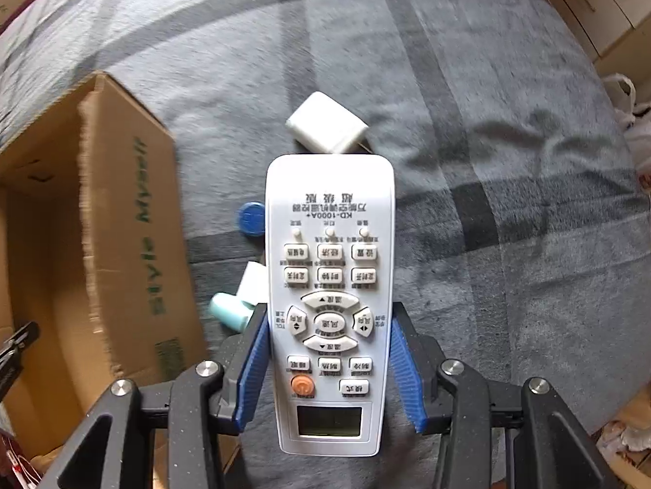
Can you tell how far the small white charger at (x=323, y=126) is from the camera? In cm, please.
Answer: 21.9 centimeters.
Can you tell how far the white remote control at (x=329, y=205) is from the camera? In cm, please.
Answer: 10.4 centimeters.
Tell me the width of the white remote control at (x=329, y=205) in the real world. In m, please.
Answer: 0.044 meters.
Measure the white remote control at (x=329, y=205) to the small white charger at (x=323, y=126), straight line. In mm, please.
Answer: 135 millimeters.
